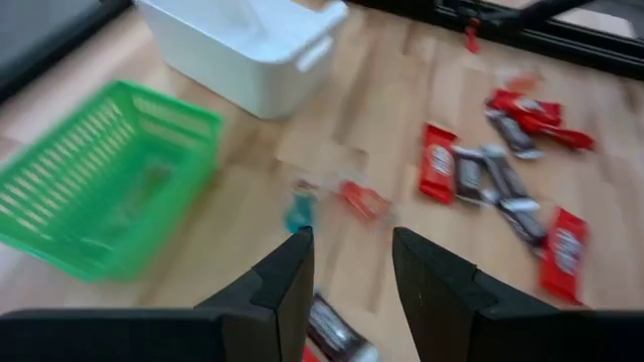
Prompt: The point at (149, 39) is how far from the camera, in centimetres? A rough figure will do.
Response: 40

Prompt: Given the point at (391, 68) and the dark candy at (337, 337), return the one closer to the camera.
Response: dark candy at (337, 337)

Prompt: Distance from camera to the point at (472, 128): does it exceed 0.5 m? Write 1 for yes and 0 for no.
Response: 0

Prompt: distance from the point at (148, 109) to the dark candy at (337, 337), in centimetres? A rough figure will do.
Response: 25

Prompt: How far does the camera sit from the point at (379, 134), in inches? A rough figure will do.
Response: 14

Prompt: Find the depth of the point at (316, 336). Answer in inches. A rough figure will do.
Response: 9

